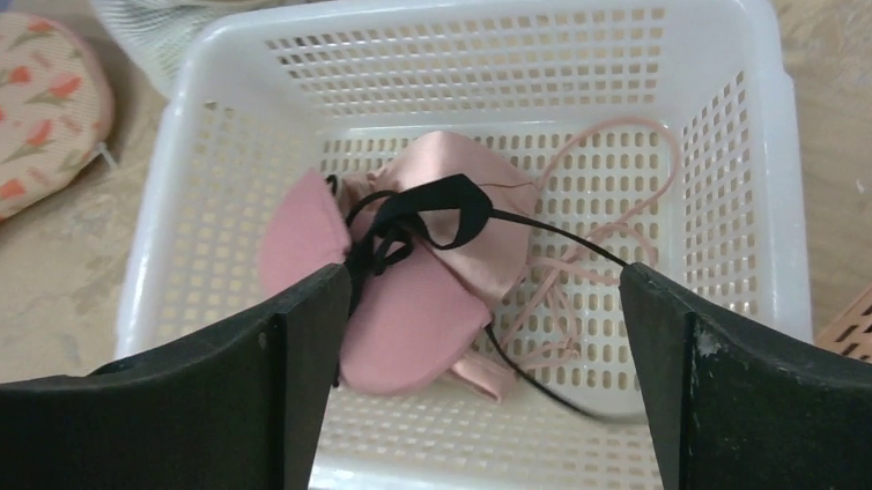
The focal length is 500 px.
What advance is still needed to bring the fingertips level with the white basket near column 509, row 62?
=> 19.3cm
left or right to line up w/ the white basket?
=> right
